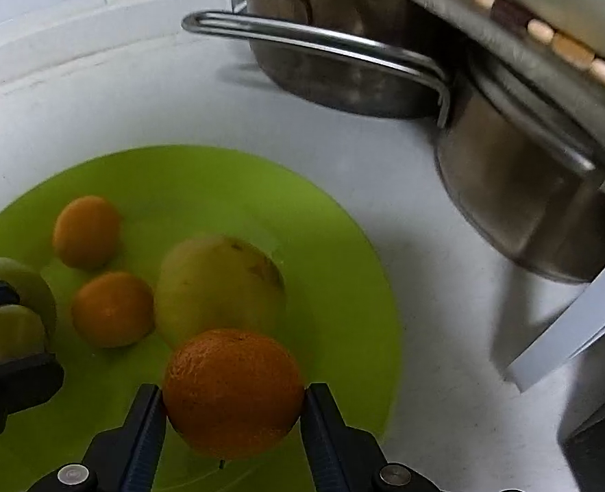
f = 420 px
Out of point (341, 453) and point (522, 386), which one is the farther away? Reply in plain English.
Point (522, 386) is the farther one.
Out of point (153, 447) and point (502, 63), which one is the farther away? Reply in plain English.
Point (502, 63) is the farther one.
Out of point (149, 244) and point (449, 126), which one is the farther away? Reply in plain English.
Point (449, 126) is the farther one.
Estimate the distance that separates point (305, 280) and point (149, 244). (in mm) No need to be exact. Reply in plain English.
Roughly 81 mm in a straight line.
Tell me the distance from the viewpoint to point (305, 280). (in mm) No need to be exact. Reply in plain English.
188 mm or so.
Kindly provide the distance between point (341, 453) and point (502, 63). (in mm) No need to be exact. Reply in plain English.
approx 185 mm
